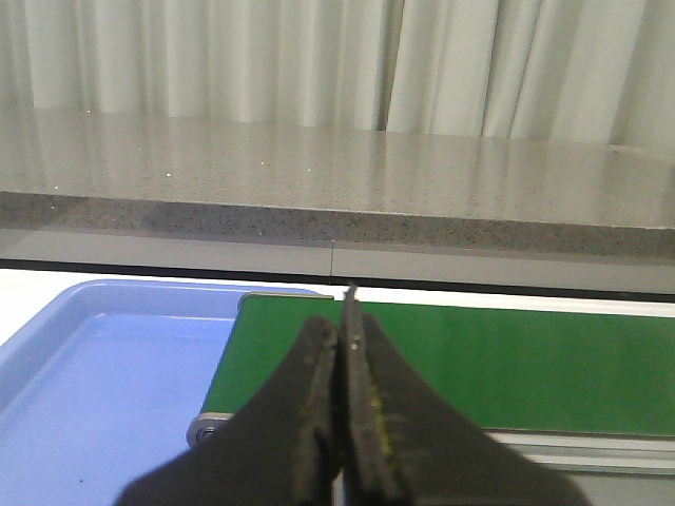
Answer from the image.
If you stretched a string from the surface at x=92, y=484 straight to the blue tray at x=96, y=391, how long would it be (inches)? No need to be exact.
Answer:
The blue tray at x=96, y=391 lies at a distance from the surface at x=92, y=484 of about 4 in.
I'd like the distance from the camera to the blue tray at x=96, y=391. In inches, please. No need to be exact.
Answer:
The distance from the camera to the blue tray at x=96, y=391 is 16 in.
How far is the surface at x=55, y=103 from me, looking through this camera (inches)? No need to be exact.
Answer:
The distance between the camera and the surface at x=55, y=103 comes out to 46 in.
